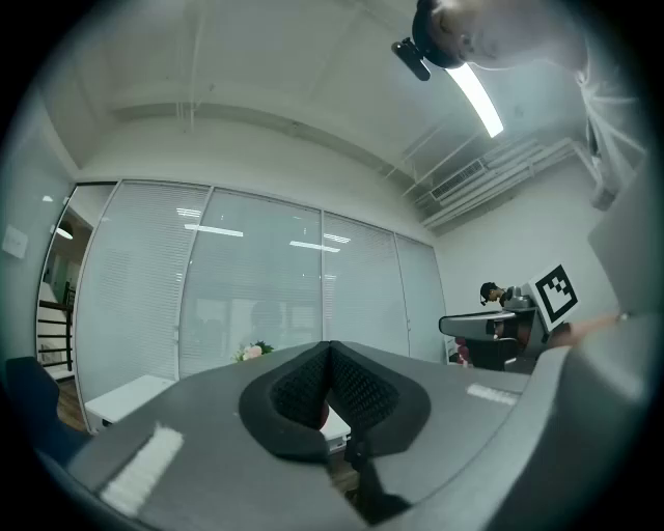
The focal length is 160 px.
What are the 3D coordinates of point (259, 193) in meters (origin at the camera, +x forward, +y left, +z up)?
(1.265, 0.653, 0.645)

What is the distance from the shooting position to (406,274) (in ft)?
6.283

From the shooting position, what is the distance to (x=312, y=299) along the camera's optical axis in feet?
4.125

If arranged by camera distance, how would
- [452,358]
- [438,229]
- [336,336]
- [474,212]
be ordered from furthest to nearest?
[438,229] → [474,212] → [452,358] → [336,336]

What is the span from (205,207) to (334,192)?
1328 mm

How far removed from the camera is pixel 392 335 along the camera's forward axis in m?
1.525

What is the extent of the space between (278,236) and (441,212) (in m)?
2.537

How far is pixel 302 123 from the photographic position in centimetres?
159.3

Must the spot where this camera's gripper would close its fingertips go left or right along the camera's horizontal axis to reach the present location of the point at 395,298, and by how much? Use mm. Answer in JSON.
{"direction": "right", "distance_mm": 719}

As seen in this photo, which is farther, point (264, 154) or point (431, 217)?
point (431, 217)

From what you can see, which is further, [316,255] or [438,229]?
[438,229]

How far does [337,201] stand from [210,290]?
1.509 metres

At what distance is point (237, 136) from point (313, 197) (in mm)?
1197

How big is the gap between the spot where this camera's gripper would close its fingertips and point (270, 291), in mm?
1122

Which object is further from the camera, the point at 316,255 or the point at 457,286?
the point at 457,286

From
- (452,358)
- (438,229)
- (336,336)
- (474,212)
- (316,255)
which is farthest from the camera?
(438,229)

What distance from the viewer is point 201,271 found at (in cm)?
91.4

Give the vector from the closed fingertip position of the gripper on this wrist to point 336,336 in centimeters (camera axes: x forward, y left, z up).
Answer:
(113.9, -2.8, -55.1)

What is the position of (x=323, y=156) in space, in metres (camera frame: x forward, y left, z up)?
(1.860, 0.125, 1.471)

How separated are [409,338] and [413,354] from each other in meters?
0.212

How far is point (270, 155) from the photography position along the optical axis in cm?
146.3

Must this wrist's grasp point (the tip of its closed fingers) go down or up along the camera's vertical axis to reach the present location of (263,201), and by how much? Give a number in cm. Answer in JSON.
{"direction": "up", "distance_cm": 62.7}

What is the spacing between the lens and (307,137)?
1794 millimetres

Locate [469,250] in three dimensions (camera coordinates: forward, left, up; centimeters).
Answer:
(210.2, -226.8, 24.0)

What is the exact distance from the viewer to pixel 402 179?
2498 mm

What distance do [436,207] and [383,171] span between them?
127.5 cm

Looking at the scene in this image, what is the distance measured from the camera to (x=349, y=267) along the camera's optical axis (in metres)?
1.521
